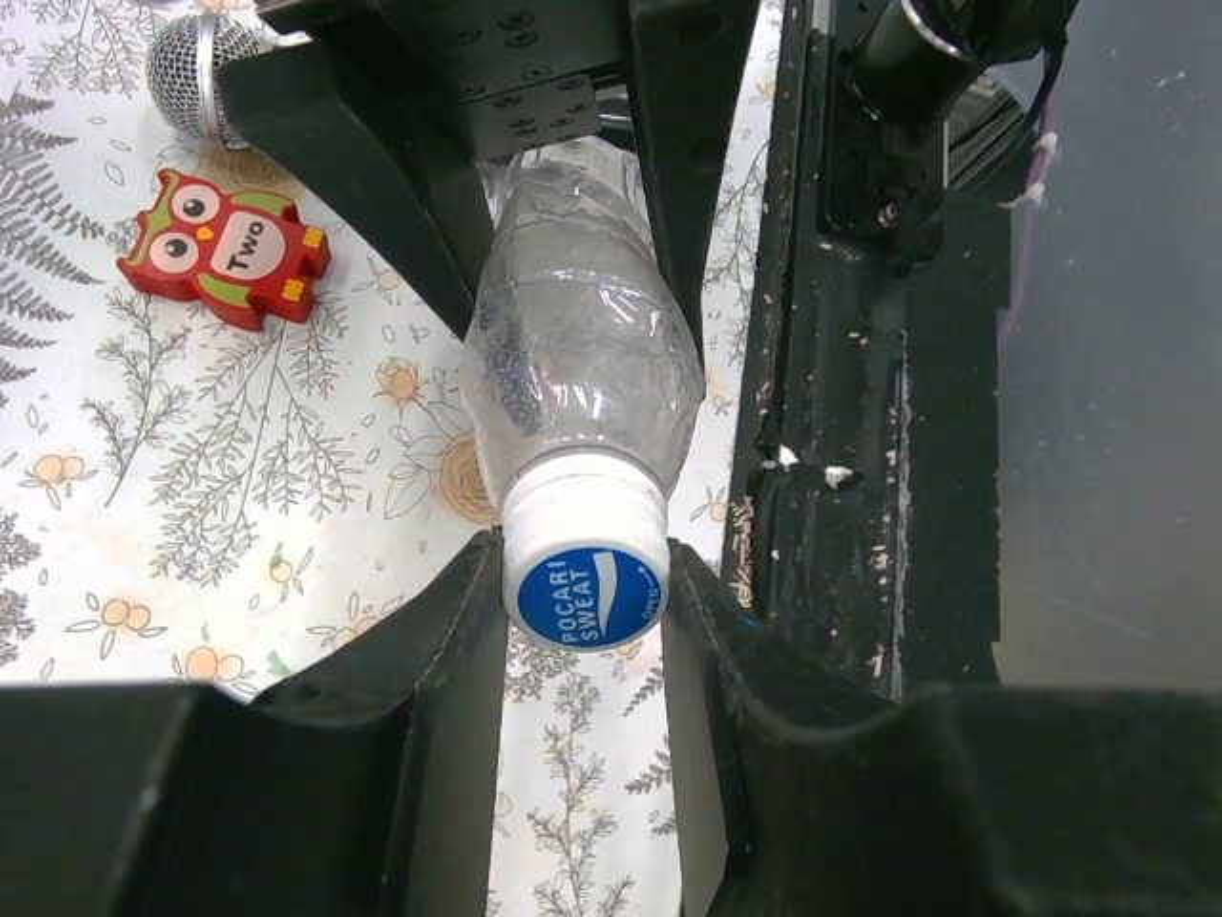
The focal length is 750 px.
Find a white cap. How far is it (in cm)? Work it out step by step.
Pixel: (583, 516)
Opposite edges: (586, 453), (586, 650)
Size in pixels = 650 − 453 = 197 px
Physical size ≈ 3.4 cm
Depth = focal length × physical size ÷ size in pixels = 750 × 3.4 ÷ 197 = 12.9 cm
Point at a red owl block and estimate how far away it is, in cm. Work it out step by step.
Pixel: (239, 253)
Opposite edges: (138, 216), (312, 281)
Size in pixels = √((312 − 138)² + (281 − 216)²) = 186 px
Physical size ≈ 7.1 cm
Depth = focal length × physical size ÷ size in pixels = 750 × 7.1 ÷ 186 = 28.6 cm
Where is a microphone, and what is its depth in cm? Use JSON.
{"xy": [188, 52], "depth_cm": 28.1}
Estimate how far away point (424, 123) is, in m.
0.163
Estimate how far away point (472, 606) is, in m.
0.104
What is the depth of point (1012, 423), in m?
0.386
